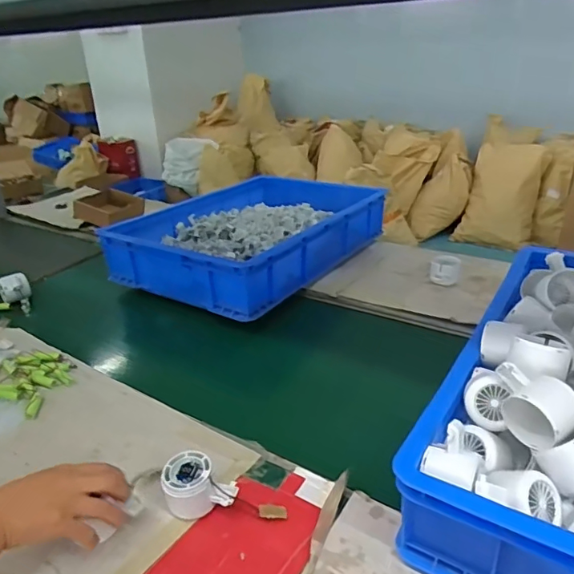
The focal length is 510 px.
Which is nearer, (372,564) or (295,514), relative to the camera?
(372,564)

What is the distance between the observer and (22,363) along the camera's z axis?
0.838m

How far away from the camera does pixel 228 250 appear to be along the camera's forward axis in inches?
43.30

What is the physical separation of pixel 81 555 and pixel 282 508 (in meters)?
0.216

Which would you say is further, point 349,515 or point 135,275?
point 135,275

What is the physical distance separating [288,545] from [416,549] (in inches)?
5.15

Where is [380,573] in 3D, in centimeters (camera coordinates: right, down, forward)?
(9.1, 27.9, 49.4)

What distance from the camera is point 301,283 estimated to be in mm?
1036

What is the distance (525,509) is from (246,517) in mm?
283

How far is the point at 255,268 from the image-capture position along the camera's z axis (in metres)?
0.901

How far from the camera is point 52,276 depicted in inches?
45.80

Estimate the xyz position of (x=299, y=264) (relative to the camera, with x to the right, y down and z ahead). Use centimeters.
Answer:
(2.5, -4.6, 101.1)

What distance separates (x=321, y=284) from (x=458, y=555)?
655 mm

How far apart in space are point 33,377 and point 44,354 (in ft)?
0.194

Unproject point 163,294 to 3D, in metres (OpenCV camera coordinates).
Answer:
(-0.249, 0.015, 1.026)

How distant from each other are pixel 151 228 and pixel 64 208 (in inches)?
22.02

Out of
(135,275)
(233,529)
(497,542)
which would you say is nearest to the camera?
(497,542)

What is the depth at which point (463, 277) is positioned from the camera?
3.412ft

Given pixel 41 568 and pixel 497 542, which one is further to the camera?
pixel 41 568

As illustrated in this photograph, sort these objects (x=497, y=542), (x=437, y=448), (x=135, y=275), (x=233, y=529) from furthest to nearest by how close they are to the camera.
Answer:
1. (x=135, y=275)
2. (x=233, y=529)
3. (x=437, y=448)
4. (x=497, y=542)

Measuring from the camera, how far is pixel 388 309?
98.6 cm

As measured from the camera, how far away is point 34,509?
47.5 cm

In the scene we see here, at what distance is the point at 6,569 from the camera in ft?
1.674
